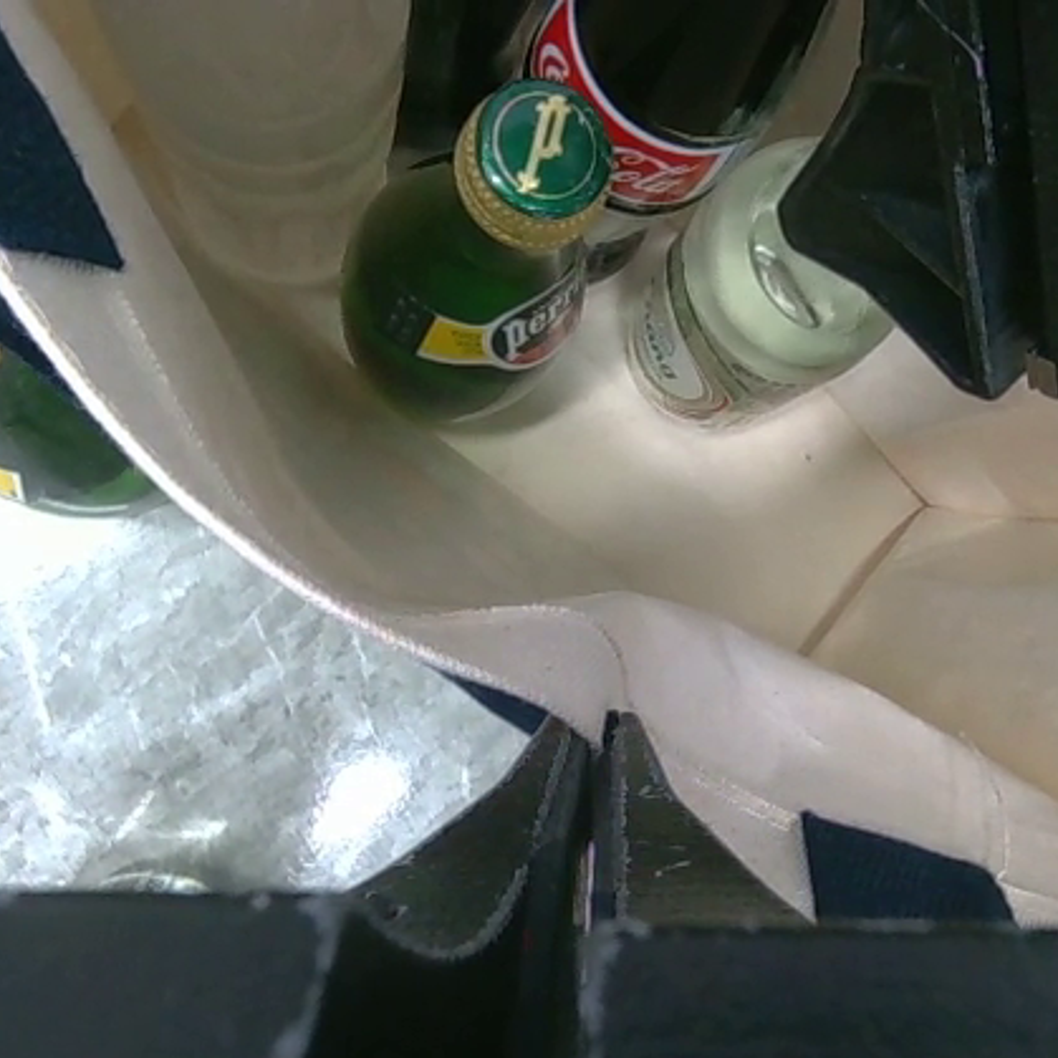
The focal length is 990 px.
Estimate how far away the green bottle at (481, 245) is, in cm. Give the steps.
Physical size ≈ 5.4 cm
Edges: (409, 173), (570, 334)
Size in pixels = √((570 − 409)² + (334 − 173)²) = 228 px
Depth = focal length × physical size / size in pixels = 990 × 5.4 / 228 = 23.4 cm
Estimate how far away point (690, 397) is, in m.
0.321
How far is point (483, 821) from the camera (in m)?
0.098
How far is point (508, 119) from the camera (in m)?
0.173
